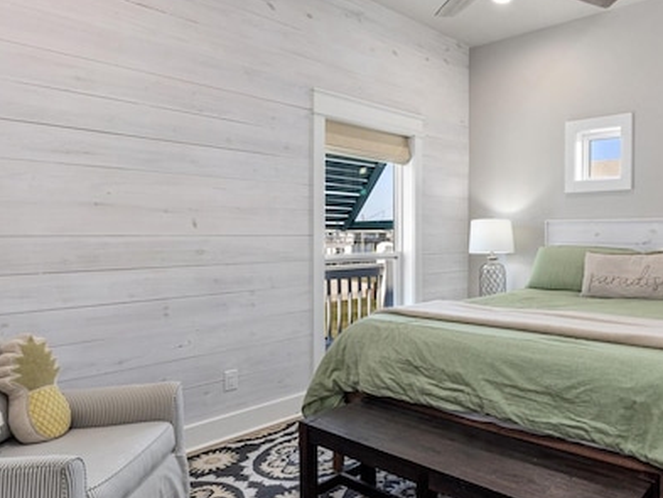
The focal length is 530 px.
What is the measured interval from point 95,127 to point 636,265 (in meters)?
3.10

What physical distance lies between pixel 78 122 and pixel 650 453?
8.79 feet

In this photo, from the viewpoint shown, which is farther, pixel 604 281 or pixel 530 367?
pixel 604 281

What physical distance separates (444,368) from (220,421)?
1.53 m

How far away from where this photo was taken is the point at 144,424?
2172 millimetres

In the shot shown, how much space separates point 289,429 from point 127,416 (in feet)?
4.15

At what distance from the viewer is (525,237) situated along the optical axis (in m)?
4.29

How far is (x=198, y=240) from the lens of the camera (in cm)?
301

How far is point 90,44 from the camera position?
264 centimetres

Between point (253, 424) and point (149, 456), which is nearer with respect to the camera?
point (149, 456)

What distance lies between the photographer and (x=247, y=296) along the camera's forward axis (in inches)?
127

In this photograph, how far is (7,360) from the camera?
2063mm

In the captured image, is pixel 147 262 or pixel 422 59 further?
pixel 422 59

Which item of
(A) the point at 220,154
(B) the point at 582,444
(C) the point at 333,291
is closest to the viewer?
(B) the point at 582,444

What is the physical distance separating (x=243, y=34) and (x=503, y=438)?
2.59m

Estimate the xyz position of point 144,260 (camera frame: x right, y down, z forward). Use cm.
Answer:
(-91, 5, 283)

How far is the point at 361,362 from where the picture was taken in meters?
2.48

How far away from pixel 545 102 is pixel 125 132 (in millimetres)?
3135

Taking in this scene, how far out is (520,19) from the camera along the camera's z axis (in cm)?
395

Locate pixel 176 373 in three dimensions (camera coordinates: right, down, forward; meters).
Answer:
(-0.79, 0.65, 2.97)

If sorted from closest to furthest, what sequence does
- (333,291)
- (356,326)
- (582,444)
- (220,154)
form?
1. (582,444)
2. (356,326)
3. (220,154)
4. (333,291)

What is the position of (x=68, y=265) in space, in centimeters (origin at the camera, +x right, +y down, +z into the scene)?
(-117, 7, 262)

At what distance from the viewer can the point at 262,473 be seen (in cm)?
266
